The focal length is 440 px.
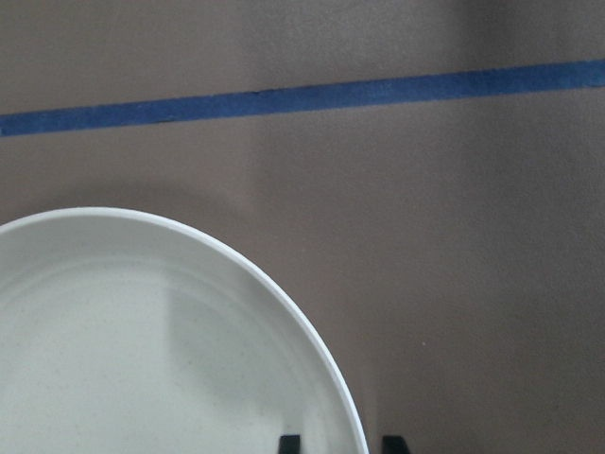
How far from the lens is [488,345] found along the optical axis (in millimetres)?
163

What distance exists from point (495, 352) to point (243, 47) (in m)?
0.15

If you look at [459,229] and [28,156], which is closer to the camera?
[459,229]

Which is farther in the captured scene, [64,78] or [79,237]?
[64,78]

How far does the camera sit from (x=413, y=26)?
0.17 meters

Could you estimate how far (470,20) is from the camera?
0.17 meters

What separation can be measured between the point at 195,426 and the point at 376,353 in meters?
0.08

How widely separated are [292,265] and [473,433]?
92 mm

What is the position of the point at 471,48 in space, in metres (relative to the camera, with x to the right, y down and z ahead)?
(0.064, -0.068, 0.168)

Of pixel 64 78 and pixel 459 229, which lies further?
pixel 64 78

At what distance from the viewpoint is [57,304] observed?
17.9cm

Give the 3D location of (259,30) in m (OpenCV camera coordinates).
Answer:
(-0.018, -0.080, 0.180)

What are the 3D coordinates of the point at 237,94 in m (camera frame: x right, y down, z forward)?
(-0.027, -0.054, 0.180)

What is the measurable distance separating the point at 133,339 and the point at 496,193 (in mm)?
153

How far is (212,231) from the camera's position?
17.9 centimetres

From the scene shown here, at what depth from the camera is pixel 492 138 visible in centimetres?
16.5

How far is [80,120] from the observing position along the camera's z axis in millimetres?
189

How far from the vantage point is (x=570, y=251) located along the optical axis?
0.16 metres

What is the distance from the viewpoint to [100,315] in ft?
0.58

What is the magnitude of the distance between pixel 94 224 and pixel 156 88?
0.06 meters

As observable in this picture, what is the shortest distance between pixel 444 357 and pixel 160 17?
18.0 cm
